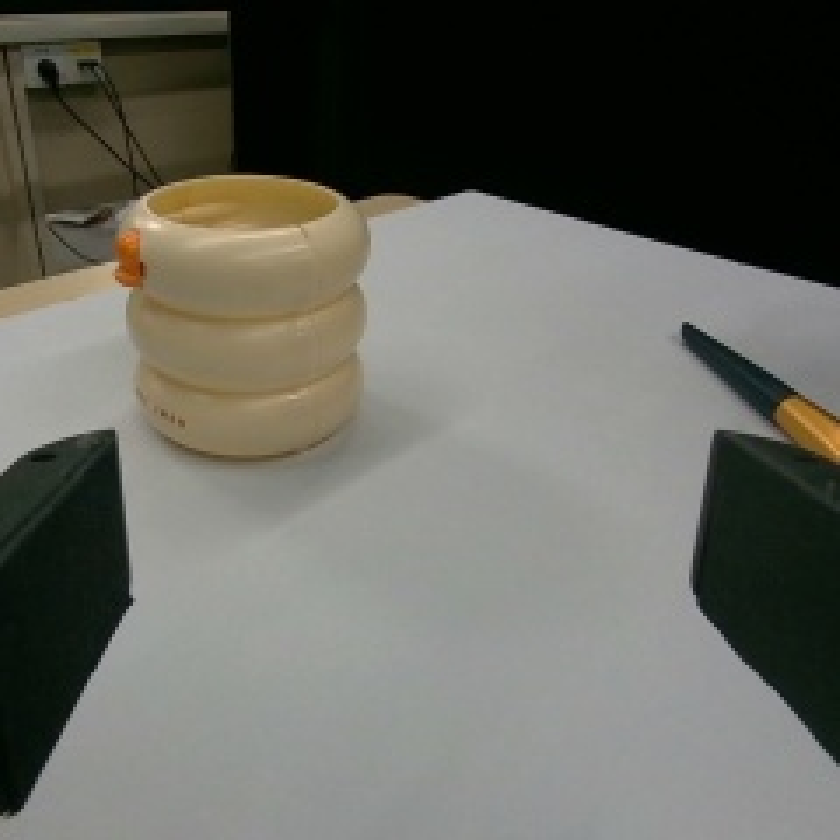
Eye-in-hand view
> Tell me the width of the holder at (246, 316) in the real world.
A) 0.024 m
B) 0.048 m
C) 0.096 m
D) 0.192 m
C) 0.096 m
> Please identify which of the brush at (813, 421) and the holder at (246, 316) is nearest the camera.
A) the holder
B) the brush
A) the holder
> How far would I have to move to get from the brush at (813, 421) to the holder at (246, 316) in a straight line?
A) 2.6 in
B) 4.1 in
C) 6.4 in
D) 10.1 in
D) 10.1 in
